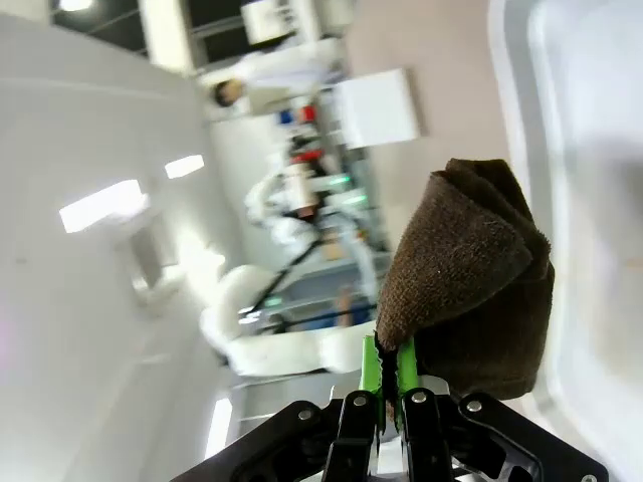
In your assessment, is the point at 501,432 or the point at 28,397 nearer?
the point at 501,432

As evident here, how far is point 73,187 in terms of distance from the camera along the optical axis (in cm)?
211.1

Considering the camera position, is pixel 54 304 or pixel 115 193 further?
pixel 115 193

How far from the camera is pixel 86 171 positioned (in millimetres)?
2296

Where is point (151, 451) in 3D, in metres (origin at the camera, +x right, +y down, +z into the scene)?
(-1.152, 1.393, 2.122)

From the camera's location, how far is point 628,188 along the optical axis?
150 mm

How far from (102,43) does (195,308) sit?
288.6cm

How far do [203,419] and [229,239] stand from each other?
3.10m

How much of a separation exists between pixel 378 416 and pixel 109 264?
2.74 metres

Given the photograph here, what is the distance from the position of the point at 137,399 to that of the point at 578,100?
272.6 cm

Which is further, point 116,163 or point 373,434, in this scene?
point 116,163

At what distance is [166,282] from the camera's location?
3.22 meters

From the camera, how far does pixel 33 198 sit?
1675mm

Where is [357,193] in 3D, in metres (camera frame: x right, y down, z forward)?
(0.257, -0.367, 2.267)

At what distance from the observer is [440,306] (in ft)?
0.39

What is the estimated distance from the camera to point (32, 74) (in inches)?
65.89

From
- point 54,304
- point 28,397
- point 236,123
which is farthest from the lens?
point 236,123

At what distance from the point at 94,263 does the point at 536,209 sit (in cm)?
258.6

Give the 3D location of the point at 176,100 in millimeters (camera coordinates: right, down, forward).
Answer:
(-1942, -2098, 4557)

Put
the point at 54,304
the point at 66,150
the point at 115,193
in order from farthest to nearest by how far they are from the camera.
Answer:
the point at 115,193 → the point at 66,150 → the point at 54,304

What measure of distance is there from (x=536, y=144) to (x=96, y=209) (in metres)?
2.78

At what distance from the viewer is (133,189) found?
116.85 inches

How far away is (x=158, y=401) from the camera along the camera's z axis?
2.47 metres
